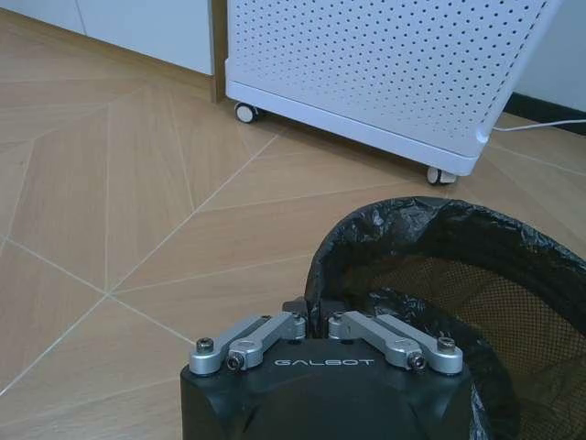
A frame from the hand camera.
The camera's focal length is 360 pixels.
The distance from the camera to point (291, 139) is 83.4 centimetres.
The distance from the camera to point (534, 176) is 84.3 centimetres.
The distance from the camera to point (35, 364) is 42.7 centimetres.
